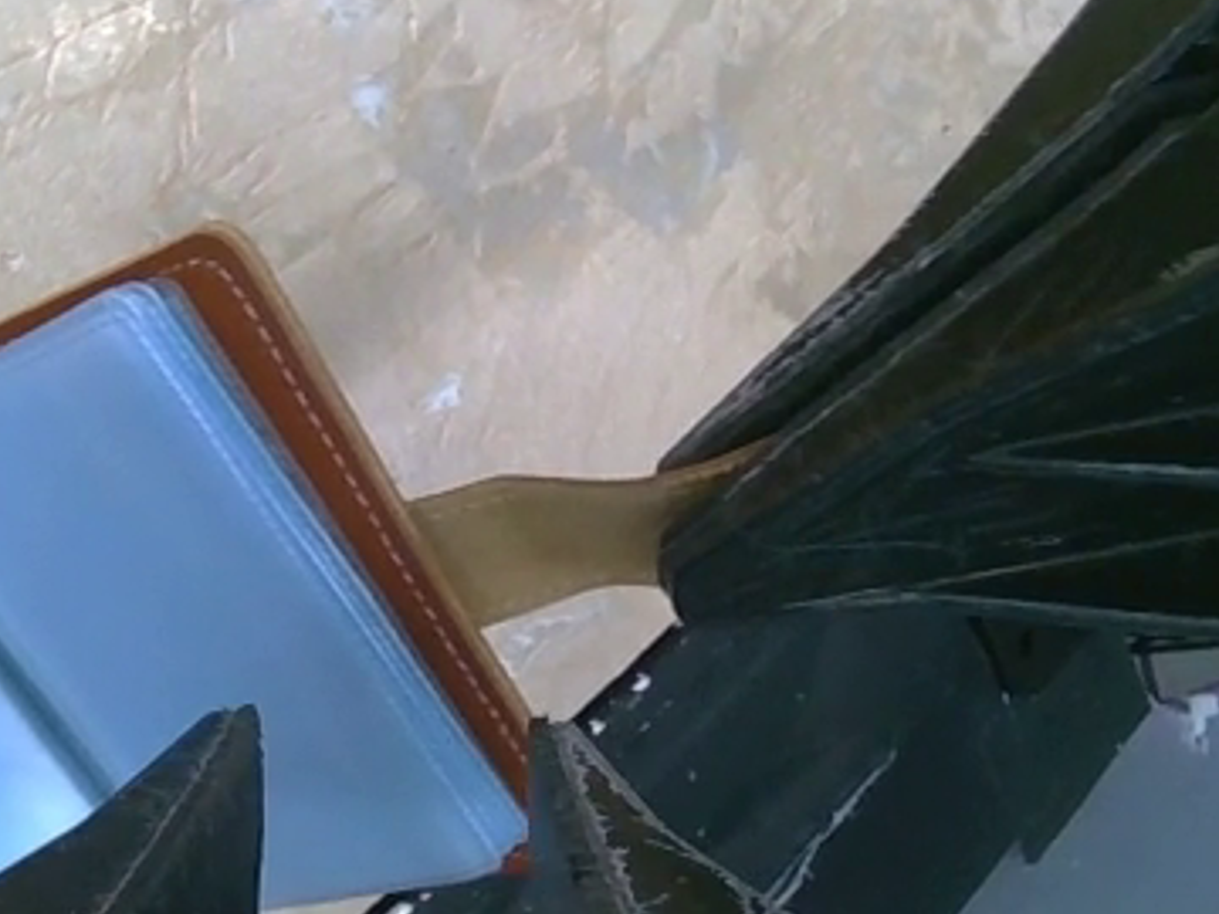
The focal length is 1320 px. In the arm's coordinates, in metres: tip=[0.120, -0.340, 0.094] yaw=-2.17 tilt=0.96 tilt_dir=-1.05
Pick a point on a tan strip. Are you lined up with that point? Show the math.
Tan strip: pixel (519, 546)
Going straight down, the gripper lands at: (283, 710)
Offset right in the image ≈ 0.019 m
Offset up in the image ≈ 0.022 m
Image right, in the arm's axes = (cos(yaw), sin(yaw)) = (cos(-2.17), sin(-2.17)) = (-0.564, -0.826)
Image up, in the arm's axes = (-sin(yaw), cos(yaw)) = (0.826, -0.564)
Move = offset right · image right + offset up · image up = 0.019 · (-0.564, -0.826) + 0.022 · (0.826, -0.564) = (0.007, -0.028) m
Goal = tip + move = (0.120, -0.340) + (0.007, -0.028) = (0.127, -0.368) m
Length of the move = √(0.007² + (-0.028)²) = 0.029 m
Lined up (within 0.02 m)? 0.029 ≥ 0.02, so no
